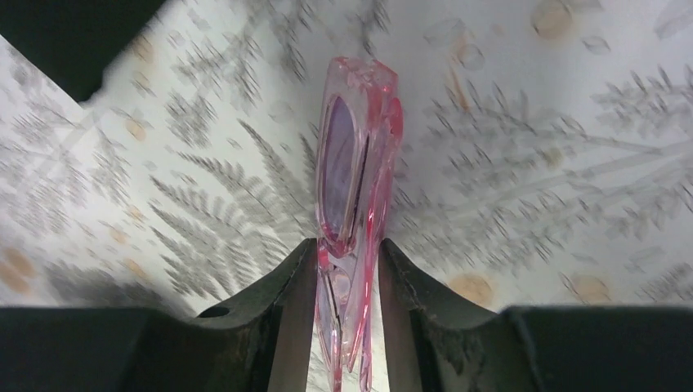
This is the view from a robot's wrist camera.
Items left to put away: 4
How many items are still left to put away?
There are 4 items left to put away.
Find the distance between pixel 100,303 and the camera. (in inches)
10.9
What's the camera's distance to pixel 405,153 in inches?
5.1
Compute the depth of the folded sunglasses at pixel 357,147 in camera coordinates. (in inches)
5.2
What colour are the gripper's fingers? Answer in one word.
Black
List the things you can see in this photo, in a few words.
Folded sunglasses, patterned surface, gripper fingers, dark object
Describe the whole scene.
A folded pair of clear pinkish sunglasses stands out in the middle of the view, between the tips of two gripper fingers. Beneath is a pale surface printed with grey leaves and sprigs and a few tan spots. The corner of a dark object shows at the top left.
